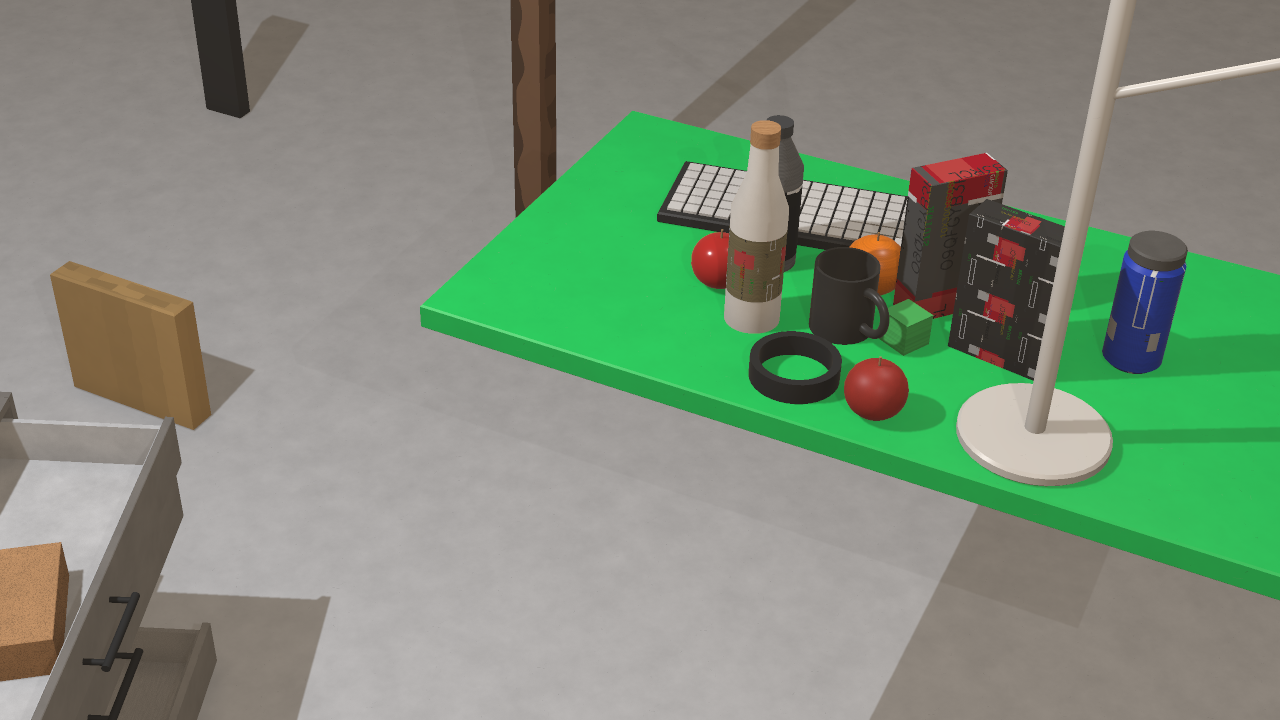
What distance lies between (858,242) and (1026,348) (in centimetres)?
22.6

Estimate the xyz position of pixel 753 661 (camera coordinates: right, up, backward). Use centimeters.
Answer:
(18.0, -47.9, -266.5)

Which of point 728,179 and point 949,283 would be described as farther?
point 728,179

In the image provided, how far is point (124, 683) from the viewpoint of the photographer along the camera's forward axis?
2.115 meters

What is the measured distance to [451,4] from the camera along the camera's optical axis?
4.641 meters

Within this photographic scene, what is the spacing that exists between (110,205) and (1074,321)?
2551 mm

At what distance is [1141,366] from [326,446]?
1739 millimetres

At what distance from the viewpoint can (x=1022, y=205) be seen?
12.576 feet

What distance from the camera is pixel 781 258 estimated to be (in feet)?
5.725

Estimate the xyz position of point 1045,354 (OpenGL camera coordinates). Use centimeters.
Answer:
(38.3, 0.5, -158.3)

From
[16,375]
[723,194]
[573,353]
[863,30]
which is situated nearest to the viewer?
[573,353]

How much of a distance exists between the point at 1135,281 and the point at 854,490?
4.495 ft

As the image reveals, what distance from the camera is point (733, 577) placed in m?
2.820

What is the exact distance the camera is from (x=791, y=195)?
1826mm

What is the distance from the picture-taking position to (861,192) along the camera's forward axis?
1998 mm

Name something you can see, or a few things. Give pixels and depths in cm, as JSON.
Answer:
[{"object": "jar", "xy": [1145, 302], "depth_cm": 168.5}, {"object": "block", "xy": [908, 327], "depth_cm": 173.9}]

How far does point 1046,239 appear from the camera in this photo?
1642 millimetres

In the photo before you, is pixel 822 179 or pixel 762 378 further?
pixel 822 179
